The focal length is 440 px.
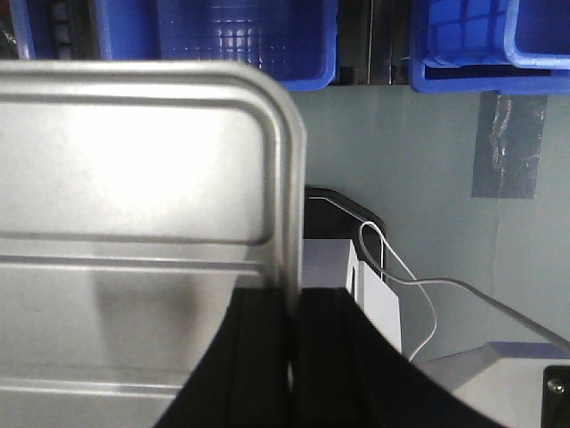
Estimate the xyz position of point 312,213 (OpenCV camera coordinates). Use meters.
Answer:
(0.058, 0.029, 0.935)

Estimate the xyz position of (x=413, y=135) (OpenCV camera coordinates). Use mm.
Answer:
(291, -147, 997)

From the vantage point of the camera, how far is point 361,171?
1018mm

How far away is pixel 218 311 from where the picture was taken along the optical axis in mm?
145

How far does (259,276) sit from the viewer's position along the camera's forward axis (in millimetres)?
132

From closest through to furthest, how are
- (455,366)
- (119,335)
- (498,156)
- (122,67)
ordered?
1. (122,67)
2. (119,335)
3. (455,366)
4. (498,156)

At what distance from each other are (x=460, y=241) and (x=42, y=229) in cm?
103.0

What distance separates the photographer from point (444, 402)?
2.88 inches

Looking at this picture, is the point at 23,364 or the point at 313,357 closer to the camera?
the point at 313,357

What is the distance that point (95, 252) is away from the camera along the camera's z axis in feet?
0.46

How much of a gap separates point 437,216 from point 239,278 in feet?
3.15

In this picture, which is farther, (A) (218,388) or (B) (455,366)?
(B) (455,366)

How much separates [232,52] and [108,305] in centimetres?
71.6

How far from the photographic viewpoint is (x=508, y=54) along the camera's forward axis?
16.18 inches

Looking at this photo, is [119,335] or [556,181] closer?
[119,335]

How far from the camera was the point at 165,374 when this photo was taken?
0.16 metres

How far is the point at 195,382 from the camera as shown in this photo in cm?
8.1

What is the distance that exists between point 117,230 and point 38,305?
4.3 centimetres

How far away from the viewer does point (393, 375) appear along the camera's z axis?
0.265 feet

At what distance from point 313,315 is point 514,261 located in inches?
43.37

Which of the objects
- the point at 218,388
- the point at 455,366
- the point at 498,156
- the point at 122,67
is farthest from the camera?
the point at 498,156

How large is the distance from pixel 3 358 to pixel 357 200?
3.019 ft

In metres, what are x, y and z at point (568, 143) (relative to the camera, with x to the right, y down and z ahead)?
(0.630, -0.126, 0.984)
